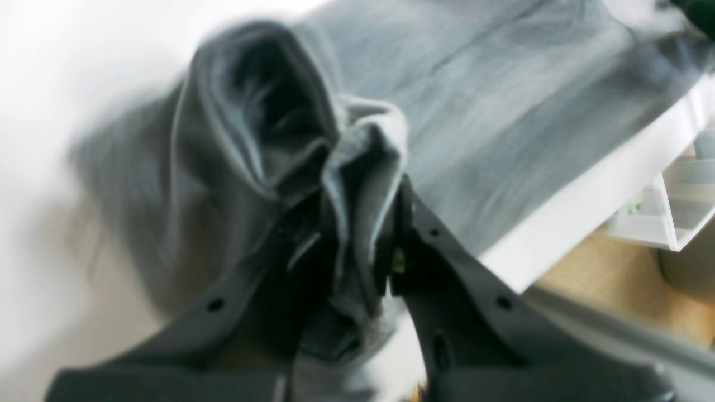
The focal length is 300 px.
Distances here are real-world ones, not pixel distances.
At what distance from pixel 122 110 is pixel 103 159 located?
28 mm

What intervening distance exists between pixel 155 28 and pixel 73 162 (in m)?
0.083

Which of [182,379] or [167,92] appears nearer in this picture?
[182,379]

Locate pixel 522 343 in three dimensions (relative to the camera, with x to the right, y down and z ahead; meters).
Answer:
(0.028, 0.024, 0.053)

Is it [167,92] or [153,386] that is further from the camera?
[167,92]

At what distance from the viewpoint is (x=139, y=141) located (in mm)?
158

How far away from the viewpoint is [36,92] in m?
0.150

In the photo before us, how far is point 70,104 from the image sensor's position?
15.4 centimetres

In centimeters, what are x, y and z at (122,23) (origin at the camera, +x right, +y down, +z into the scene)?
(-12.7, -9.6, 15.8)

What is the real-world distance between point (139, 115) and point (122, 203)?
0.047m

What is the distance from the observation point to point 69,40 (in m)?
0.152

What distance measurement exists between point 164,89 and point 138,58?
22mm

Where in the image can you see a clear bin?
(681, 189)

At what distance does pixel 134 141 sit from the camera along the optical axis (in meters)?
0.159

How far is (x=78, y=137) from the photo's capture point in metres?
0.156

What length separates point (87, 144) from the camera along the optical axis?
0.157 metres

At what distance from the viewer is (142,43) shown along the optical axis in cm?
16.0
